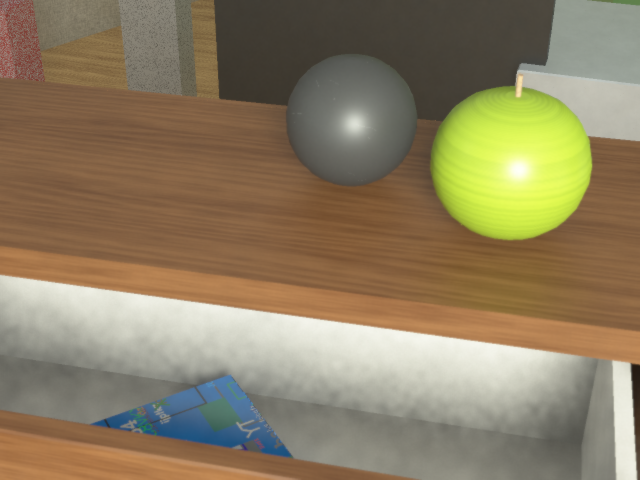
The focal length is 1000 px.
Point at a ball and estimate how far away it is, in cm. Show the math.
Location: (351, 119)
Opposite edges: (351, 54), (351, 185)
Apparent size = 185 − 54 = 131 px
Real size ≈ 6.4 cm
Distance = focal length × real size / apparent size = 1000 × 6.4 / 131 = 48.9 cm
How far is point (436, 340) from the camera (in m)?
0.551
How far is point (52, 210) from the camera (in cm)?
49.9
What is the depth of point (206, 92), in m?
3.695
